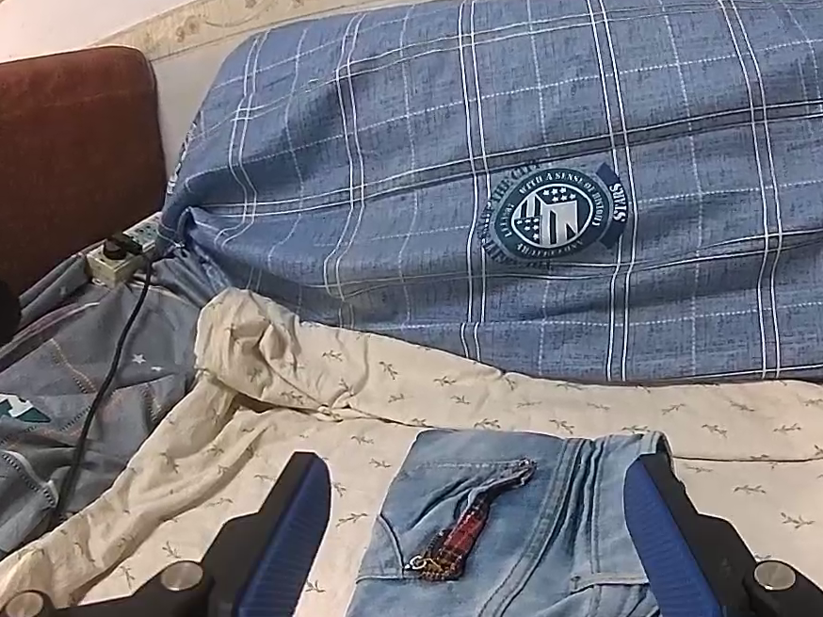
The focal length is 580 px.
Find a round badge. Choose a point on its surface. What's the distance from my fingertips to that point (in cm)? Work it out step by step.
Where the fingertips would meet: pixel (476, 463), depth ≈ 12.9 cm
Round badge: pixel (542, 213), depth ≈ 59.9 cm
Ahead = object depth − fingertip depth = 59.9 − 12.9 = 47.0 cm
Right of the fingertips ≈ 7.3 cm
Down from the fingertips ≈ -13.3 cm
Straight-line distance = √(ahead² + right² + down²) = √(47.0² + 7.3² + (-13.3)²) = 49.4 cm
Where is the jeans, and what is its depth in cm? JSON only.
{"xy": [500, 595], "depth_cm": 28.7}
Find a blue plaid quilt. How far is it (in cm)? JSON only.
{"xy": [626, 183], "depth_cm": 58.9}
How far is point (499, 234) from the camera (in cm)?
59.8
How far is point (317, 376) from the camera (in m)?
0.62
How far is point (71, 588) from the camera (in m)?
0.34
